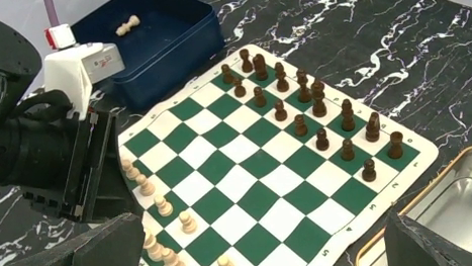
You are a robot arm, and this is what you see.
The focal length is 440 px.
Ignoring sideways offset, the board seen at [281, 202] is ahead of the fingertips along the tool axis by 20.0 cm.
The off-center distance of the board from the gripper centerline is 0.8 cm to the right.
